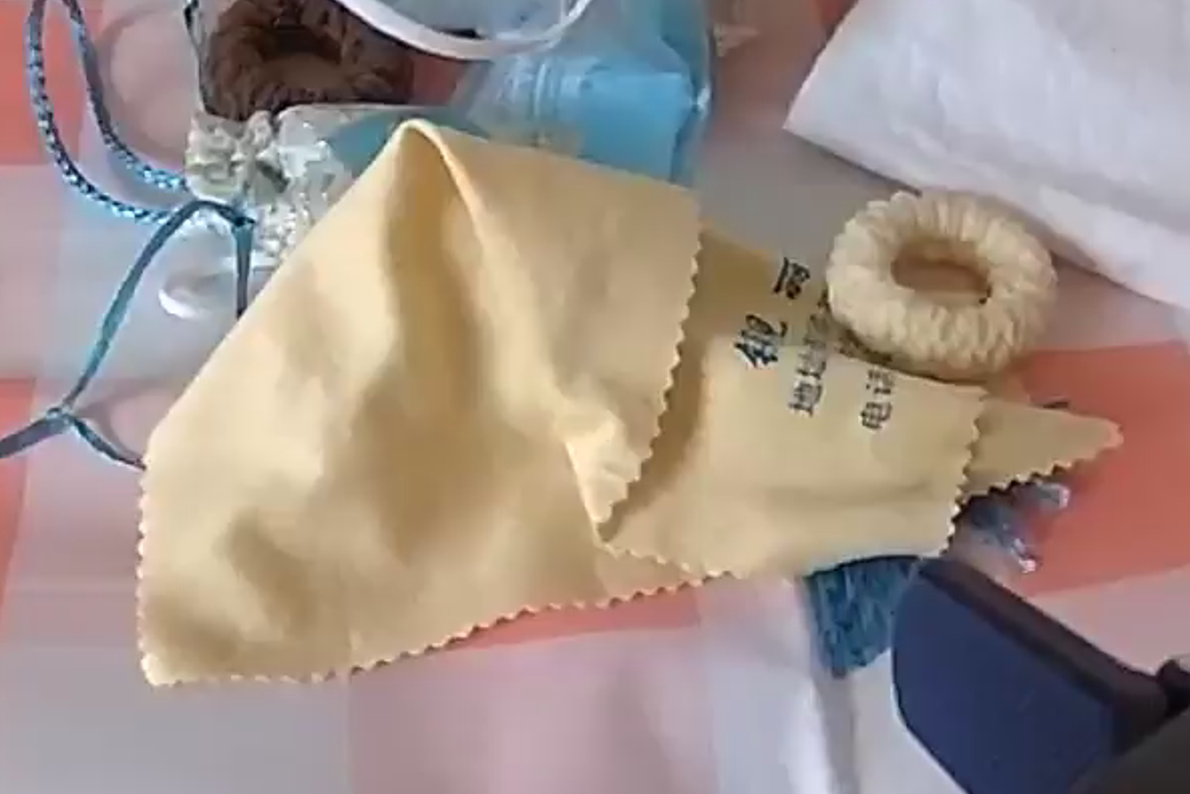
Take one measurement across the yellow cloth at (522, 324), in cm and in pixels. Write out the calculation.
Actual size ≈ 7.6 cm
Edge pixels: (485, 141), (579, 602)
Size in the image = √((579 − 485)² + (602 − 141)²) = 470 px
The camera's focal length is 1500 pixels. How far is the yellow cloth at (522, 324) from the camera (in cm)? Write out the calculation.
Depth = focal length × actual size / size in the image = 1500 × 7.6 / 470 = 24.3 cm
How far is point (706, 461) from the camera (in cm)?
24.4
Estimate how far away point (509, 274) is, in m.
0.24
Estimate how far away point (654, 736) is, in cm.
21.5
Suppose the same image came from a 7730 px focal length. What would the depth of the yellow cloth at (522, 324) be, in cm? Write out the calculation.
Depth = focal length × actual size / size in the image = 7730 × 7.6 / 470 = 125.0 cm
